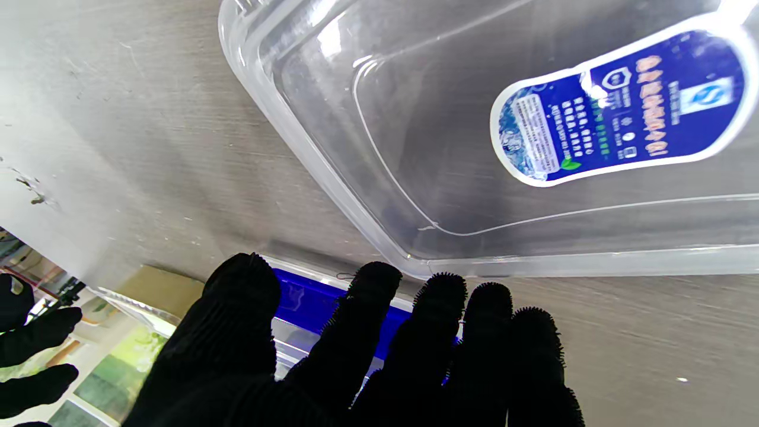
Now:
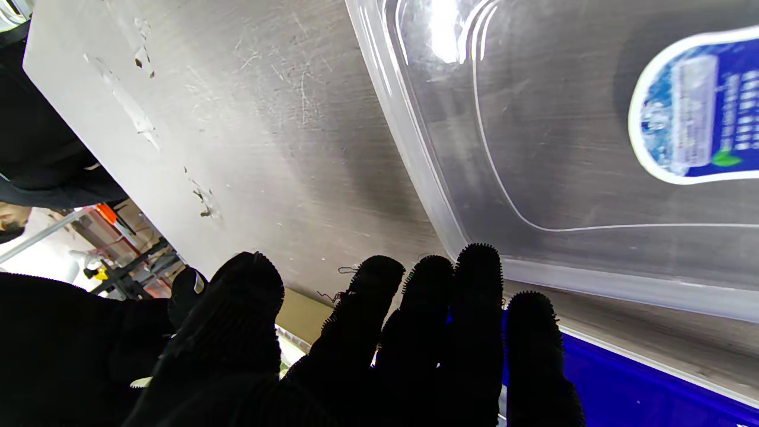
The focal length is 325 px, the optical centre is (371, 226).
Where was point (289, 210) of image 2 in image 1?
[122, 198]
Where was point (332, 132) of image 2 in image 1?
[131, 142]
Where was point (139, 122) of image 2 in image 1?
out of view
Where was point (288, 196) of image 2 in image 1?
[116, 187]
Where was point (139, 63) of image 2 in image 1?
out of view
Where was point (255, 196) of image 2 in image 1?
[85, 186]
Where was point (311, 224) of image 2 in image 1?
[145, 210]
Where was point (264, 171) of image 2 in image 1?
[86, 166]
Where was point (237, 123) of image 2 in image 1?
[44, 124]
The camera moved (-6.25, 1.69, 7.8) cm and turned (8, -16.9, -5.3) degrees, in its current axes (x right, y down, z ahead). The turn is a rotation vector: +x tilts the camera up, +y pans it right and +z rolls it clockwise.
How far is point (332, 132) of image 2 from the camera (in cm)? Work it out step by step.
In image 1: (131, 142)
Lens distortion: small
Without the rotation = (131, 142) rotated by (-8, 16.9, 5.3) degrees = (265, 184)
Parallax in x = 265 - 332 = -67 px
Pixels from centre = 265 - 371 = -106 px
Depth = (focal length * move right - pixels from centre * move ahead) / parallax = (325 * (-6.25) - (-106) * 7.8) / (-67) = (-2031.25 - (-826.8)) / (-67) = -1204.45 / (-67) = 18.0 cm
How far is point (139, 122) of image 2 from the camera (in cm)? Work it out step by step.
In image 1: out of view, so can't triangulate
Depth ≈ 37.6 cm
